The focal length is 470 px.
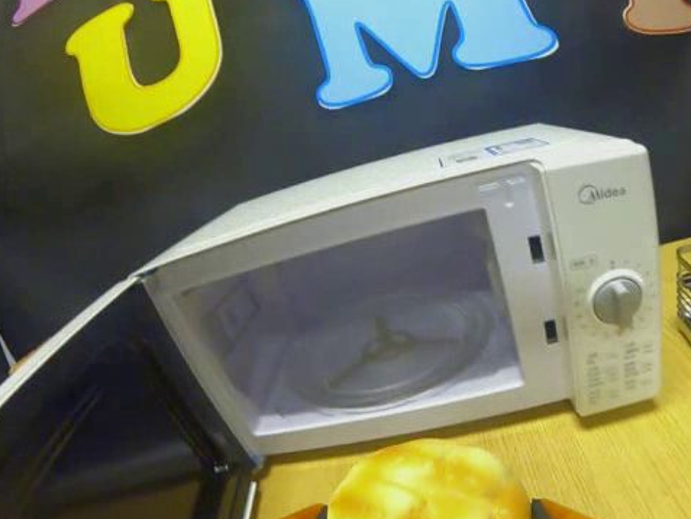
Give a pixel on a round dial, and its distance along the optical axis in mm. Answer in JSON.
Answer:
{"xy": [617, 299], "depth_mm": 280}

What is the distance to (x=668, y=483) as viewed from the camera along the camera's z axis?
232 mm

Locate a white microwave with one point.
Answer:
(422,284)

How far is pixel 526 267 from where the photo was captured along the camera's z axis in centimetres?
30.7

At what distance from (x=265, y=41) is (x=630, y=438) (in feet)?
2.36

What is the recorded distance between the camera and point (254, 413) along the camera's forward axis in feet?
1.30

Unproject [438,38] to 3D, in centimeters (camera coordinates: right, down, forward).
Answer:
(11.1, -35.9, 59.1)

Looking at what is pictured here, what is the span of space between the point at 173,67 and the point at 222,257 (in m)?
0.52

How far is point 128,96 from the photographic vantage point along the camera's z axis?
68.9 centimetres

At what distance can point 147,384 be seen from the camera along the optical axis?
31.2cm

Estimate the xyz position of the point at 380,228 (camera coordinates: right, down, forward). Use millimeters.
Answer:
(22, -24, 313)

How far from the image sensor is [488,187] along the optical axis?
294 mm

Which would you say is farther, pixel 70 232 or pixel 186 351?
pixel 70 232

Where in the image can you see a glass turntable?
(393, 347)

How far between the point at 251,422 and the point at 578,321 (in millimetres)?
287

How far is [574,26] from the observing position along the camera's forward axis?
0.54 metres

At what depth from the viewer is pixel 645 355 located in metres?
0.29

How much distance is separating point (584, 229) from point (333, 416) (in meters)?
0.26

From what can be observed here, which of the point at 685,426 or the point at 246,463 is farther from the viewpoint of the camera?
the point at 246,463

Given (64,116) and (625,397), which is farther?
(64,116)
